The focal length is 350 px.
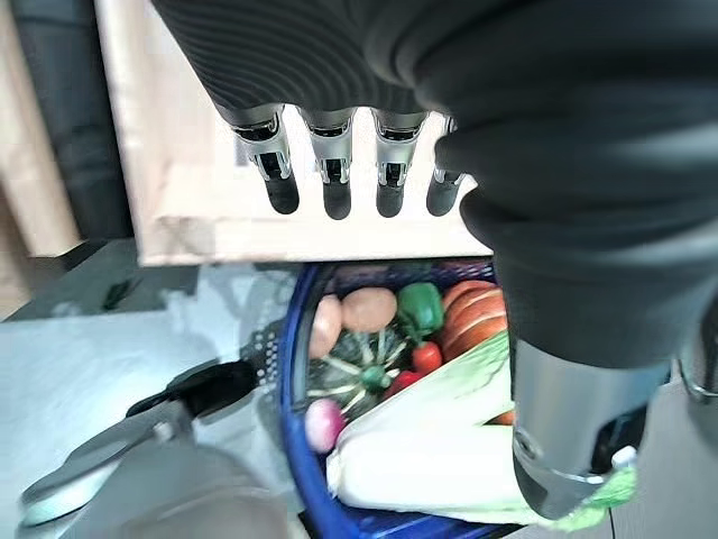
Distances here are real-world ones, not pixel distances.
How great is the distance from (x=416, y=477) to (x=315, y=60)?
16.13 inches

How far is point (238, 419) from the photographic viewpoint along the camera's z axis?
1.791 ft

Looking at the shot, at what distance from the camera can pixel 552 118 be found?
0.05 m

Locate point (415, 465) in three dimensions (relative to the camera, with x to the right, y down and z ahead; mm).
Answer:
(55, 195, 392)

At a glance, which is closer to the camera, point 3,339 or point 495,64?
point 495,64

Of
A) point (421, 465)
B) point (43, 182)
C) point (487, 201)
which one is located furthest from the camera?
point (421, 465)

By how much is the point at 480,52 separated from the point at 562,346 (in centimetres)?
4.9

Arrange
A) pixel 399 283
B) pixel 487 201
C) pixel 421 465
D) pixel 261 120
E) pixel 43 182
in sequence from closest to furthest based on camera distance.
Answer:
pixel 487 201 < pixel 261 120 < pixel 43 182 < pixel 421 465 < pixel 399 283

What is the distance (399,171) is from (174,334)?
0.59 meters

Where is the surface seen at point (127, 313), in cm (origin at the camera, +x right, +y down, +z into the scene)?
(-41.2, 4.1, 60.7)

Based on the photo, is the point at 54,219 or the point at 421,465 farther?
the point at 421,465

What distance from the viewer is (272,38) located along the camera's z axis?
0.214ft

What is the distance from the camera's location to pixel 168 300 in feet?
2.04

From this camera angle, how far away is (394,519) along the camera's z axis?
1.280 ft

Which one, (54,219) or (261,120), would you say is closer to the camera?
(261,120)

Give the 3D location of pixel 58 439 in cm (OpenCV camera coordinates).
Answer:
(-50.6, 24.6, 57.6)

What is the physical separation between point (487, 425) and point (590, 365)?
39.5 centimetres

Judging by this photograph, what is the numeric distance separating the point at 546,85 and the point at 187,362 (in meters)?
0.69

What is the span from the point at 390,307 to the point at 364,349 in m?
0.08

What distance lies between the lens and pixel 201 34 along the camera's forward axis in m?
0.07

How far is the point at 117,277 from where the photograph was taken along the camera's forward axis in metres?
0.61

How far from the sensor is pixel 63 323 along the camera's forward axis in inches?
22.98

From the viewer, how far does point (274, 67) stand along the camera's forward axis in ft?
0.24
